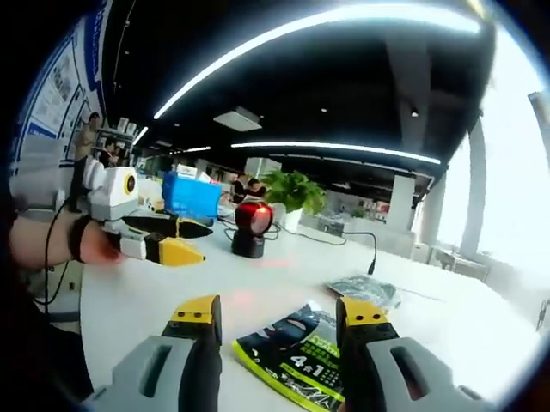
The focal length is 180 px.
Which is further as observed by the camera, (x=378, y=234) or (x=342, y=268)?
(x=378, y=234)

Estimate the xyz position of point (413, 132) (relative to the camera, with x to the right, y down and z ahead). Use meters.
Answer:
(2.267, -1.410, 2.438)

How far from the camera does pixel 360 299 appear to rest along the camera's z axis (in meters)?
0.28

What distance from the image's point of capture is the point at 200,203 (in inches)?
25.26

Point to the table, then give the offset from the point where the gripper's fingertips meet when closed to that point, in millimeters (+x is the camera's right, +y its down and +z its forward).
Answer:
(155, 292), offset (-182, 50, 46)

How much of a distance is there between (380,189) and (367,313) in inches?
235.85

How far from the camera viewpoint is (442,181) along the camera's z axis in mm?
3332

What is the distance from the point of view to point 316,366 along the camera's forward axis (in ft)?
0.42

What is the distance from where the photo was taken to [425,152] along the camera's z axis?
2.81 metres

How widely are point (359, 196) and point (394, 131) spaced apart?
3.00 meters

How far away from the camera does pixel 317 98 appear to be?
2.56m

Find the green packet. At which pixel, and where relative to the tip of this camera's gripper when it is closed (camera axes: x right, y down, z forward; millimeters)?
(296,354), offset (-1, 88, 14)

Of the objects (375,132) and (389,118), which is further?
(375,132)

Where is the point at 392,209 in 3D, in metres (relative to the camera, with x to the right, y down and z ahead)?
(3.052, -0.074, 4.639)

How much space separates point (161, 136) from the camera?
4976mm

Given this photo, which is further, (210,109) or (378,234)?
(210,109)

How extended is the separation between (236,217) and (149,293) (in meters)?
0.27

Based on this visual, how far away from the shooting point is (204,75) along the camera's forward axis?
2.01 meters

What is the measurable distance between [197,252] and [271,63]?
2785 mm
